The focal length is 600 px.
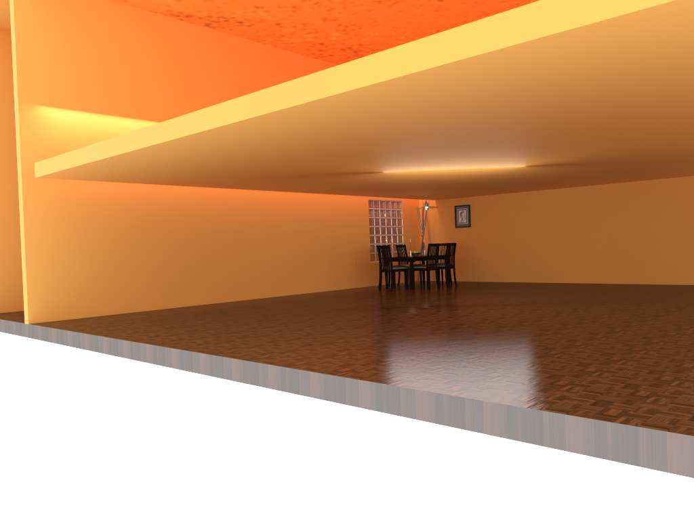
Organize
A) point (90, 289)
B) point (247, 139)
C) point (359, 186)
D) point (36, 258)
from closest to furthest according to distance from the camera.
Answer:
point (247, 139) < point (36, 258) < point (90, 289) < point (359, 186)

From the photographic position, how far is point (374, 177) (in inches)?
319

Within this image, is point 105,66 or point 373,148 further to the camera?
point 105,66

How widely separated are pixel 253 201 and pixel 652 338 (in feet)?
21.6

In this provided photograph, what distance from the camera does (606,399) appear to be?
296 centimetres

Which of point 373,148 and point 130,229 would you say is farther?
point 130,229

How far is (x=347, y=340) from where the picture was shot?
16.7 feet

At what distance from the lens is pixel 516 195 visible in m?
11.5

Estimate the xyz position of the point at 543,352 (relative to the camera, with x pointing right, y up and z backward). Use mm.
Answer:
(1385, -653, -4244)

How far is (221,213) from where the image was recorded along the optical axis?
9.27 m

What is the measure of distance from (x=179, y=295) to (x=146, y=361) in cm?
349

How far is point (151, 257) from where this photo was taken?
8.41 metres

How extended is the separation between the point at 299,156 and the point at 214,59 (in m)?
4.09

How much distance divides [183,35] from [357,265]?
16.7ft

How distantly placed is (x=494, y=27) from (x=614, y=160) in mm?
4992

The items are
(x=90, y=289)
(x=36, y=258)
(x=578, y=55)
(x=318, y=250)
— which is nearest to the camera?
(x=578, y=55)

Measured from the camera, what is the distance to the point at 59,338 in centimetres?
661

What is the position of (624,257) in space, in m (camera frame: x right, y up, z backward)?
(4.69, 0.04, -10.16)

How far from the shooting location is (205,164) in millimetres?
6305

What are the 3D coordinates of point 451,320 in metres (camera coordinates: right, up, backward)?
(1.07, -0.62, -6.17)

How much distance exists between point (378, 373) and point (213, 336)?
92.5 inches

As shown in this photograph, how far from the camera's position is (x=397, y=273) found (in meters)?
12.4

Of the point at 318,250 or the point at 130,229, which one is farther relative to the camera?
the point at 318,250
